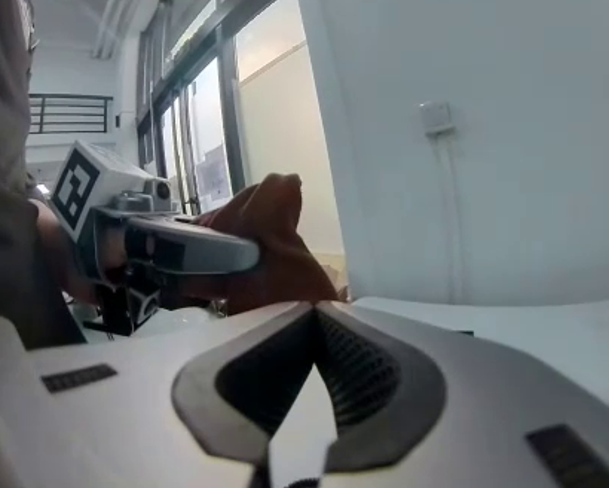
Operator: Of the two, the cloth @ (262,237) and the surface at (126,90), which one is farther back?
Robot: surface at (126,90)
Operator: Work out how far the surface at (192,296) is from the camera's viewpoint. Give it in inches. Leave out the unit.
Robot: 6.9
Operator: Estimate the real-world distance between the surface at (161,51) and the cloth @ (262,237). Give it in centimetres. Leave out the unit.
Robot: 368.6
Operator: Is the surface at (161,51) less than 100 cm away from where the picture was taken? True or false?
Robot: False
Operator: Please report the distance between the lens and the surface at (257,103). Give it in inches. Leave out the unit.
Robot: 49.8
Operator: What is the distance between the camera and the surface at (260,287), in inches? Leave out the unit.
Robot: 6.6
